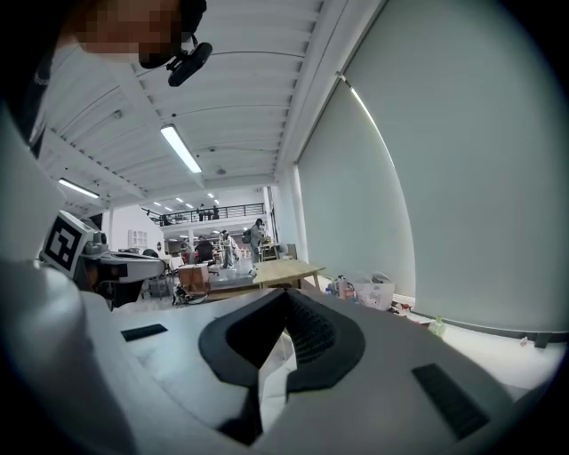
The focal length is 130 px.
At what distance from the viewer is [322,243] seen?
191.3cm

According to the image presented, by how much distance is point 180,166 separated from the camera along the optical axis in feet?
7.713

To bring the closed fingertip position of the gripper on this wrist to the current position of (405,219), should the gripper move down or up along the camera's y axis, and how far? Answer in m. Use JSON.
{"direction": "up", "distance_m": 0.078}

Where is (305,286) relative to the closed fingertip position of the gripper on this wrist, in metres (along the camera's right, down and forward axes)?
(0.388, 1.092, 2.157)

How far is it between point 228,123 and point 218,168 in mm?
872

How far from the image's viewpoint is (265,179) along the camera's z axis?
11.548ft

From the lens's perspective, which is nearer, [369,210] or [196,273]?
[369,210]

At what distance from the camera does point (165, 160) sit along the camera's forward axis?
2.020 metres

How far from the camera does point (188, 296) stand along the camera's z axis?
92.29 inches

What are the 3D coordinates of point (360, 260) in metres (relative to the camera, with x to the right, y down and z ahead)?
(0.746, 0.372, 1.187)

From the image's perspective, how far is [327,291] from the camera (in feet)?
3.345

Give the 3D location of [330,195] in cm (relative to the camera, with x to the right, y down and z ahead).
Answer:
(56.4, -32.9, 158.0)

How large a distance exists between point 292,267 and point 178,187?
3.591m

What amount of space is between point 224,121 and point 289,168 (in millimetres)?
1414

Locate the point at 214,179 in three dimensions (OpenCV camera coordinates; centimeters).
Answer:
(-182.1, -112.7, 322.3)

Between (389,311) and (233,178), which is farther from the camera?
(233,178)

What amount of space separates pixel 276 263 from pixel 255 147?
7.155 ft

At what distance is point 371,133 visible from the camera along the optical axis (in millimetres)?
838

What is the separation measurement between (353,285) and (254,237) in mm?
2874

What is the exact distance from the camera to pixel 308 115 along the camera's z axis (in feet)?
4.785

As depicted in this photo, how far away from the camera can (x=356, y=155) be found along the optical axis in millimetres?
1056

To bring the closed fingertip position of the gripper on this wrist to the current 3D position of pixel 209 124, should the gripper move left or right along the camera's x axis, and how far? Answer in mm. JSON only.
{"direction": "left", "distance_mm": 1103}

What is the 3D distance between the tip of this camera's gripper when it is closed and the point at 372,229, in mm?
1184

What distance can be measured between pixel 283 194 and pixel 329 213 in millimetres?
1697

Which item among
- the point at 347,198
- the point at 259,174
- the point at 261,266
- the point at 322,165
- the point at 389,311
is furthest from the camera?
the point at 259,174

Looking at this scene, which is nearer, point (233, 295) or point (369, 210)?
point (369, 210)

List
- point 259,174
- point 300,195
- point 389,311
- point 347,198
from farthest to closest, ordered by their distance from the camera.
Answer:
point 259,174
point 300,195
point 347,198
point 389,311
